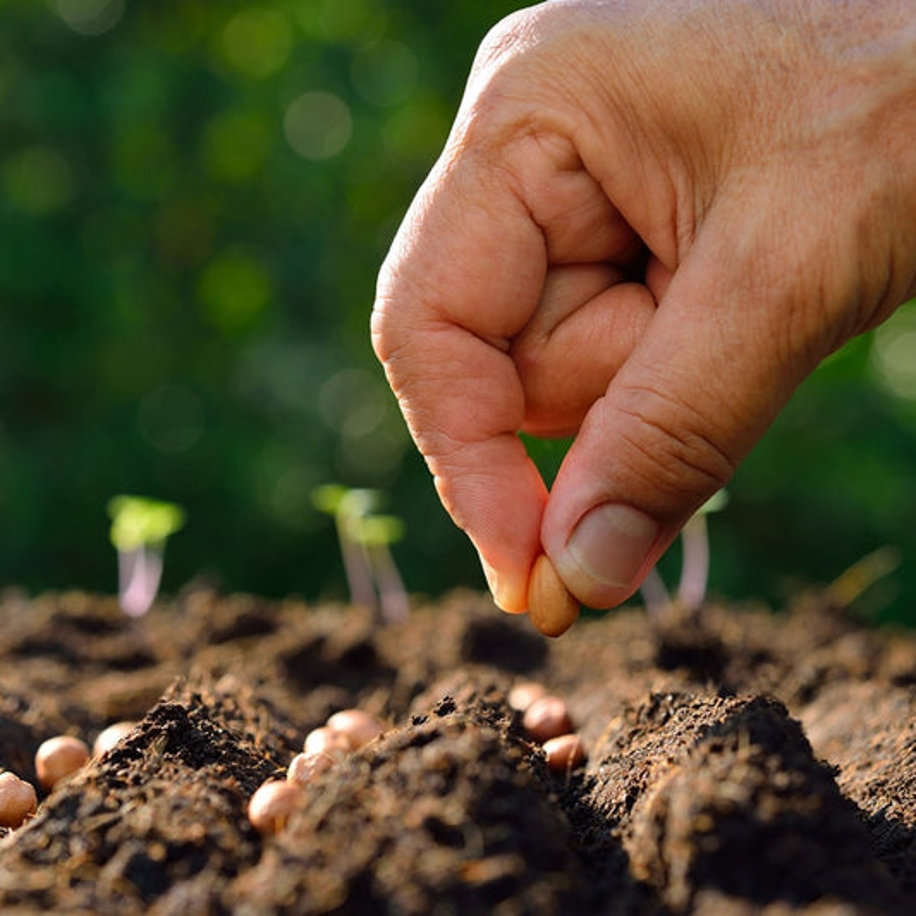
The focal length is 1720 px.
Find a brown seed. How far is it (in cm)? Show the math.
Pixel: (550, 600)
Edge pixels: (538, 557), (559, 635)
Apparent size = √((559 − 538)² + (635 − 557)²) = 81 px
Actual size ≈ 1.2 cm
Depth = focal length × actual size / apparent size = 1720 × 1.2 / 81 = 25.5 cm
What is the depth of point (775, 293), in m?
0.229
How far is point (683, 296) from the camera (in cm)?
23.3
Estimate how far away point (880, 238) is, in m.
0.230
